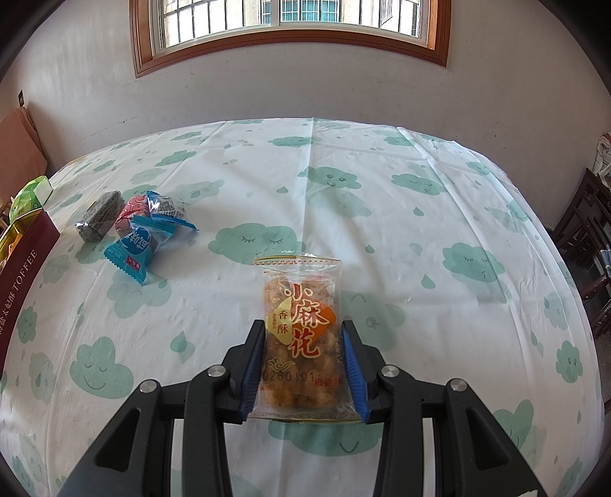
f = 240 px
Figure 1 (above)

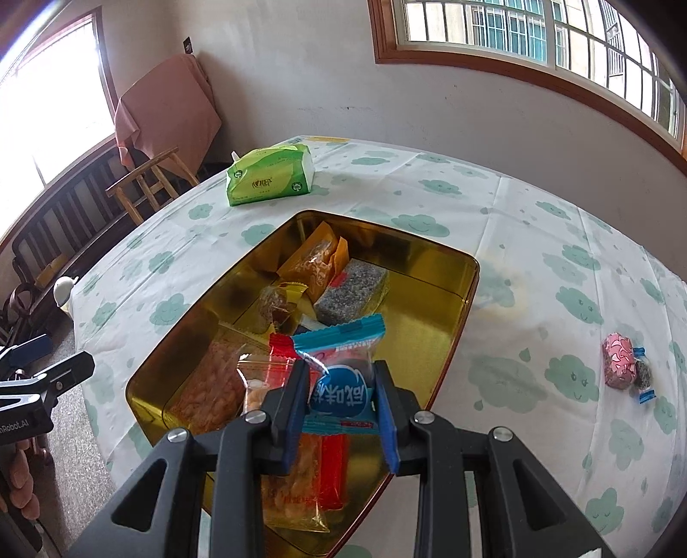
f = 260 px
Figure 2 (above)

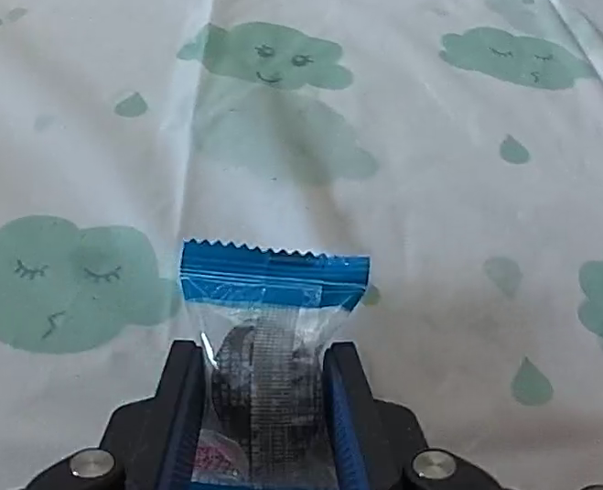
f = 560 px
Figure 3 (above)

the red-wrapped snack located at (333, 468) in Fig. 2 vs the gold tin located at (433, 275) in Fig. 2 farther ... The gold tin.
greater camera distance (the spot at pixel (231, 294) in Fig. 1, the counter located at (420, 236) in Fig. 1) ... The counter located at (420, 236) in Fig. 1.
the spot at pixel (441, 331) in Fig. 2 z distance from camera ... 205 millimetres.
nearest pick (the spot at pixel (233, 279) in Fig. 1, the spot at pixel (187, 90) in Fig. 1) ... The spot at pixel (233, 279) in Fig. 1.
